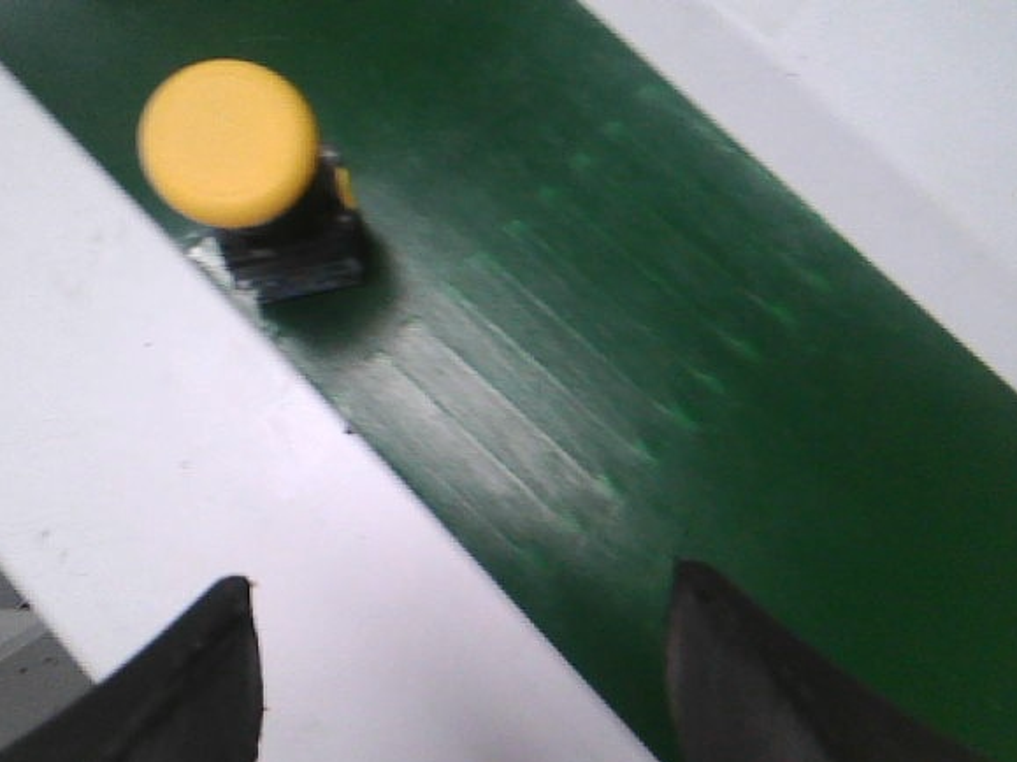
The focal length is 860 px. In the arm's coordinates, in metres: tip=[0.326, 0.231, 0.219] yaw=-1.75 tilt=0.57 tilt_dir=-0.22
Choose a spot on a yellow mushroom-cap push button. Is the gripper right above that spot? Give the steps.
Yellow mushroom-cap push button: pixel (236, 157)
Spot straight below the gripper: (463, 605)
Gap right in the picture ≈ -0.041 m
Gap up in the picture ≈ 0.083 m
Picture right, in the arm's axes = (cos(yaw), sin(yaw)) = (cos(-1.75), sin(-1.75)) = (-0.178, -0.984)
Picture up, in the arm's axes = (-sin(yaw), cos(yaw)) = (0.984, -0.178)
Move = gap right × picture right + gap up × picture up = -0.041 × (-0.178, -0.984) + 0.083 × (0.984, -0.178) = (0.089, 0.026) m
Goal = tip + move = (0.326, 0.231) + (0.089, 0.026) = (0.415, 0.257) m
Distance to move = √(0.089² + 0.026²) = 0.093 m
Lined up (within 0.02 m)? 0.093 ≥ 0.02, so no
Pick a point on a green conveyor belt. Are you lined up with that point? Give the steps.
Green conveyor belt: pixel (613, 352)
Spot straight below the gripper: (463, 605)
Gap right in the picture ≈ 0.045 m
Gap up in the picture ≈ 0.074 m
Picture right, in the arm's axes = (cos(yaw), sin(yaw)) = (cos(-1.75), sin(-1.75)) = (-0.178, -0.984)
Picture up, in the arm's axes = (-sin(yaw), cos(yaw)) = (0.984, -0.178)
Move = gap right × picture right + gap up × picture up = 0.045 × (-0.178, -0.984) + 0.074 × (0.984, -0.178) = (0.065, -0.057) m
Goal = tip + move = (0.326, 0.231) + (0.065, -0.057) = (0.391, 0.174) m
Distance to move = √(0.065² + (-0.057)²) = 0.086 m
Lined up (within 0.02 m)? 0.086 ≥ 0.02, so no
